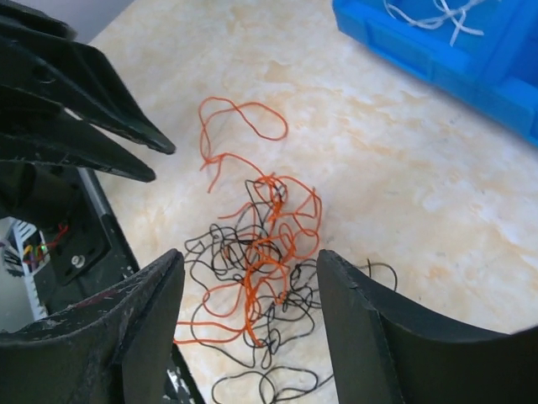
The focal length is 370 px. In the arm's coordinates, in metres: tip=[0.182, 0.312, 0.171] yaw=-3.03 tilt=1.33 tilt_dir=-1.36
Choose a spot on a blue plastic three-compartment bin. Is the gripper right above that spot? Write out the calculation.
Blue plastic three-compartment bin: at (519, 71)
Spot straight below the gripper: (332, 312)
Error right in the picture ≈ 0.154 m
Error up in the picture ≈ 0.141 m
Picture right, in the arm's axes = (cos(yaw), sin(yaw)) = (cos(-3.03), sin(-3.03)) = (-0.994, -0.111)
Picture up, in the arm's axes = (-sin(yaw), cos(yaw)) = (0.111, -0.994)
Move = error right · picture right + error up · picture up = 0.154 · (-0.994, -0.111) + 0.141 · (0.111, -0.994) = (-0.137, -0.157) m
Goal = tip + move = (0.182, 0.312) + (-0.137, -0.157) = (0.045, 0.155) m
Length of the move = √((-0.137)² + (-0.157)²) = 0.208 m
Lined up (within 0.02 m)? 0.208 ≥ 0.02, so no
